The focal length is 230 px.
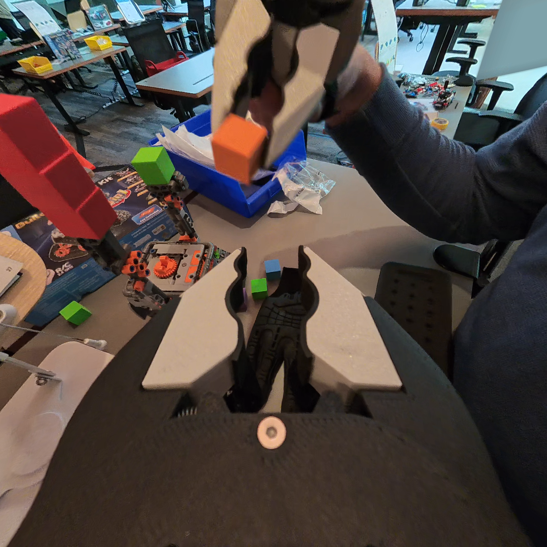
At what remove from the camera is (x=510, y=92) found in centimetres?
246.7

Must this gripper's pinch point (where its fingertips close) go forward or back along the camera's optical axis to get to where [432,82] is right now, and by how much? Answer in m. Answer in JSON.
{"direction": "forward", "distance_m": 1.670}

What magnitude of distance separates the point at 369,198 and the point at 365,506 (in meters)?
0.546

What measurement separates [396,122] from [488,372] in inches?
10.64

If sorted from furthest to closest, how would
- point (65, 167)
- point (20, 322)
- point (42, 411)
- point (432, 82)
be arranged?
1. point (432, 82)
2. point (42, 411)
3. point (20, 322)
4. point (65, 167)

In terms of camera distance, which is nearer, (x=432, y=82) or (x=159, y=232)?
(x=159, y=232)

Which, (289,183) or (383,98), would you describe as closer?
(383,98)

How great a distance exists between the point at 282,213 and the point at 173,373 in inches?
18.29

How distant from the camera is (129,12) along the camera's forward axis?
3499 millimetres

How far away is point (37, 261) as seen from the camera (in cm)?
23.6

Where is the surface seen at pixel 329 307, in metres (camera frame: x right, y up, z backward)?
(0.022, -0.013, -0.088)

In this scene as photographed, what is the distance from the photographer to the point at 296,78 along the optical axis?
146 millimetres

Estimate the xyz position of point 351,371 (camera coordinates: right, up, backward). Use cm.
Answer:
(2.2, -2.8, -6.5)

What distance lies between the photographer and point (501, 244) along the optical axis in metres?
0.396

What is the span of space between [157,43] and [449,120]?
2926mm

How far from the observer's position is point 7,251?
0.224 meters

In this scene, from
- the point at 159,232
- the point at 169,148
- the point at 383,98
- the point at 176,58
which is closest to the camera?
the point at 383,98

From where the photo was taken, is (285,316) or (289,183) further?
(289,183)

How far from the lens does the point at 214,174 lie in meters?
0.436

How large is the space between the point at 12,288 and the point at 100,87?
6.185 metres

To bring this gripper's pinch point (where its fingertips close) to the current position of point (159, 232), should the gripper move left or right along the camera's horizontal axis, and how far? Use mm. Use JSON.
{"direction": "left", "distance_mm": 226}

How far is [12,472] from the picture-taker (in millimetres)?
263

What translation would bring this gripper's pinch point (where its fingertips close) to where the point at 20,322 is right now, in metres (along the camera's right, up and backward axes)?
(-0.236, -0.061, -0.062)

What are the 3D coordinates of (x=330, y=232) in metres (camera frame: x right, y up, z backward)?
(0.114, 0.081, -0.457)

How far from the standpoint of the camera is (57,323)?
38.2 centimetres

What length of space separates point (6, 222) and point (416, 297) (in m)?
1.614

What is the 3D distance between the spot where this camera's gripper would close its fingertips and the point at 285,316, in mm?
201
